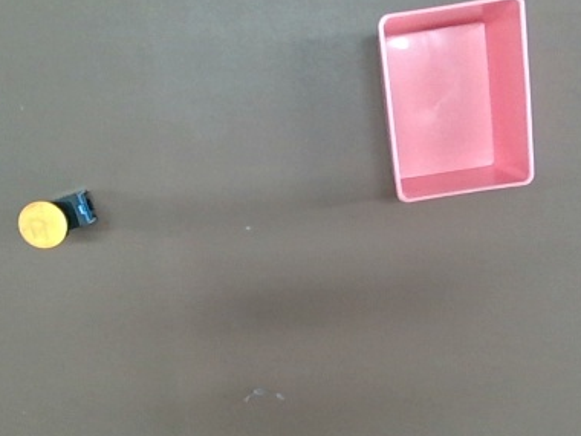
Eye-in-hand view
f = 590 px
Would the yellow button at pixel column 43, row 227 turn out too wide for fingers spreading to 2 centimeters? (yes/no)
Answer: Yes.
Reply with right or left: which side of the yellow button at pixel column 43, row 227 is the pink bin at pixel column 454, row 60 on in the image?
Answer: right
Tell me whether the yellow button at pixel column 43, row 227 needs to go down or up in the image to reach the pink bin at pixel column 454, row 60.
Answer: up
